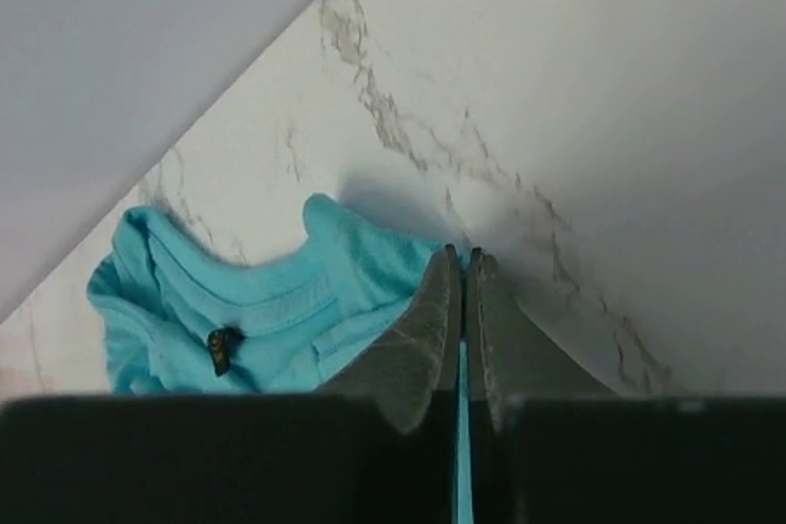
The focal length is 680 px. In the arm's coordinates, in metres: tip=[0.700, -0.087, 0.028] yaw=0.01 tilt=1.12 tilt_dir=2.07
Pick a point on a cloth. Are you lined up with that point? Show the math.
Cloth: pixel (292, 318)
Going straight down, the gripper lands at: (489, 265)
Offset right in the picture ≈ -0.083 m
Offset up in the picture ≈ -0.020 m
Picture right, in the arm's axes = (cos(yaw), sin(yaw)) = (cos(0.01), sin(0.01)) = (1.000, 0.010)
Picture up, in the arm's axes = (-sin(yaw), cos(yaw)) = (-0.010, 1.000)
Move = offset right × picture right + offset up × picture up = -0.083 × (1.000, 0.010) + (-0.020) × (-0.010, 1.000) = (-0.083, -0.021) m
Goal = tip + move = (0.700, -0.087) + (-0.083, -0.021) = (0.617, -0.108) m
Distance to move = √((-0.083)² + (-0.021)²) = 0.086 m
Lined up (within 0.02 m)? 0.086 ≥ 0.02, so no
